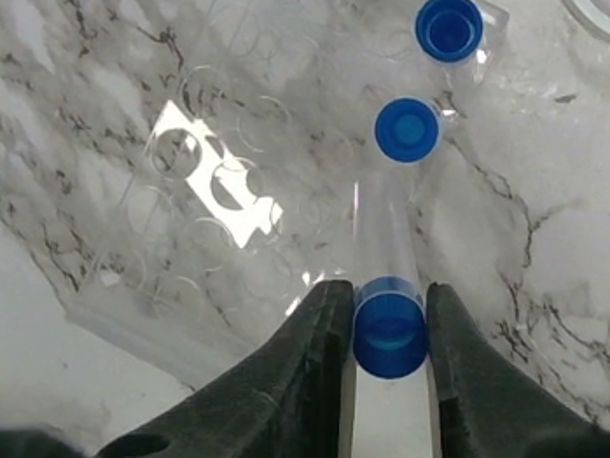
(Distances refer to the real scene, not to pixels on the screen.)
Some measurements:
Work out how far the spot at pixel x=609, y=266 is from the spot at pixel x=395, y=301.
Best guess: 12.0 cm.

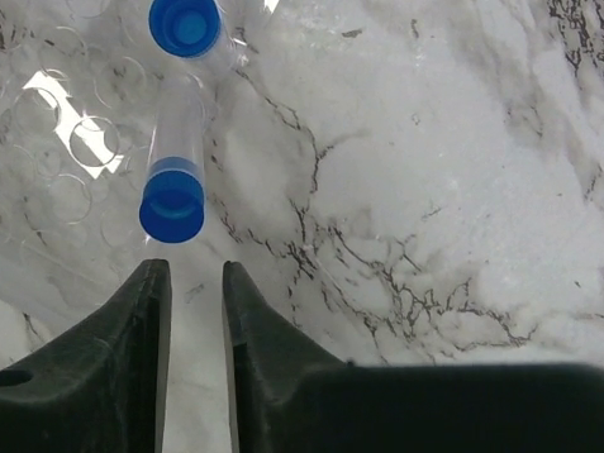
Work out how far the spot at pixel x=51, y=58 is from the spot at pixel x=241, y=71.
Best guess: 6.6 cm.

